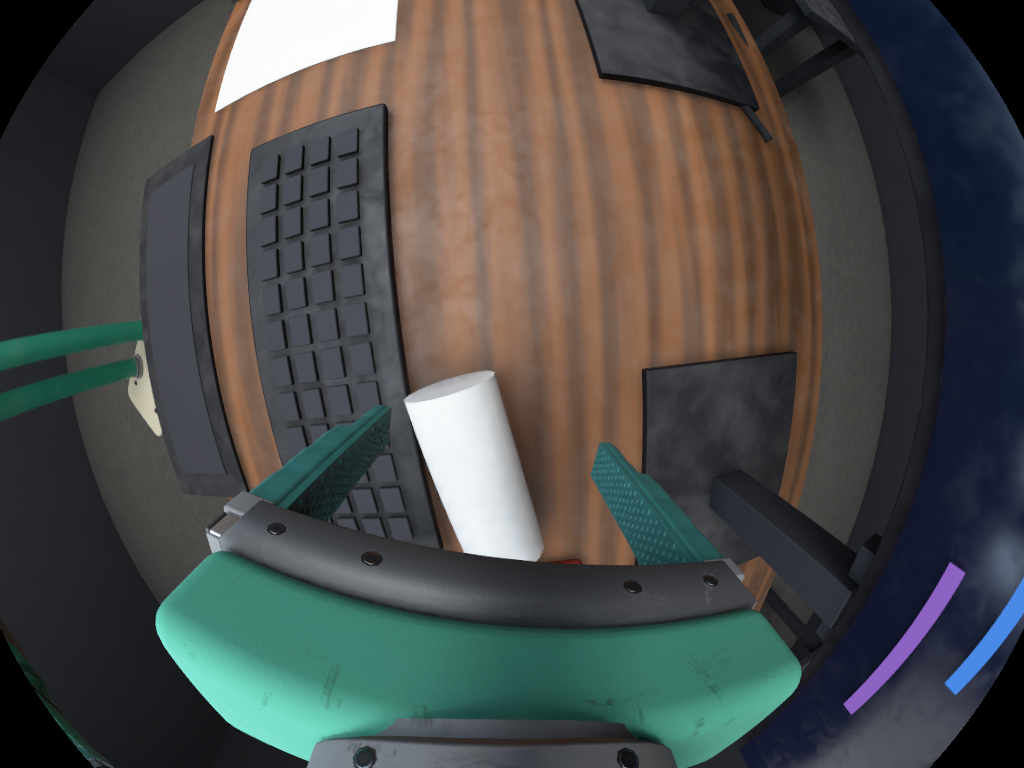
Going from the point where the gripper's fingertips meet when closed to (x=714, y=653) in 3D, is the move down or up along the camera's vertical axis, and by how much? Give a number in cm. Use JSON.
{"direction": "down", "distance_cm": 1.6}

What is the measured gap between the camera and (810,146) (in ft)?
3.161

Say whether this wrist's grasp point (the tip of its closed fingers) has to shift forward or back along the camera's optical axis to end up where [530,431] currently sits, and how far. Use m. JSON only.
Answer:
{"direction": "forward", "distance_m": 0.174}

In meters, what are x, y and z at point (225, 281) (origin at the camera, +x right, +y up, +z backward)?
(-0.368, 0.132, -0.317)

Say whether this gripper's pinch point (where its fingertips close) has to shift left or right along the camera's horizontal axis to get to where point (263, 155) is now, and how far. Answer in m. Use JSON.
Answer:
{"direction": "left", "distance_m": 0.292}

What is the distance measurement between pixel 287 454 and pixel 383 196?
317mm

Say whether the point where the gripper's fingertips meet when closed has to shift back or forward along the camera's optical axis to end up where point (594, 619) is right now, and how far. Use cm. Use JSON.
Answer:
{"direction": "back", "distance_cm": 14.9}

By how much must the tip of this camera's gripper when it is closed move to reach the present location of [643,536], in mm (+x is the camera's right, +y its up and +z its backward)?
(66, -28, 78)

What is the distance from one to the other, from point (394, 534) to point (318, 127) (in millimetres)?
496

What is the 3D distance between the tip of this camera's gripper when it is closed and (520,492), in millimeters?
133

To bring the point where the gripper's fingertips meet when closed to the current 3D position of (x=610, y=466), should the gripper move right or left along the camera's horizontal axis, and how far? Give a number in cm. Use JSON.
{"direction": "right", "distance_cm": 6.6}

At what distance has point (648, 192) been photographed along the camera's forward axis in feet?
1.083

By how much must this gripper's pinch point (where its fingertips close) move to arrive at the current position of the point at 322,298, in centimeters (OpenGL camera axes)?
(-18.5, 12.5, -10.5)

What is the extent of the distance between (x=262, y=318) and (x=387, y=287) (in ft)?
0.533

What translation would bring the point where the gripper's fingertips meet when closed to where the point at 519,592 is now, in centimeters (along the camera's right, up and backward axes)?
(1.2, -0.6, 14.3)

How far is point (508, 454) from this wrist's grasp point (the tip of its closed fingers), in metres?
0.107

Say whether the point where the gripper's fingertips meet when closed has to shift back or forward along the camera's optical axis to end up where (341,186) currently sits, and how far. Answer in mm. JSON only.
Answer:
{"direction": "forward", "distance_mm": 82}

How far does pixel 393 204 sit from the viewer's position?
31.9 cm

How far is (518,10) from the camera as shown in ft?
0.862

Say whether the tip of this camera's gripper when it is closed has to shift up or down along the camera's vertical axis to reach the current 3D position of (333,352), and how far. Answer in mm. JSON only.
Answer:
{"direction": "up", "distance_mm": 69}
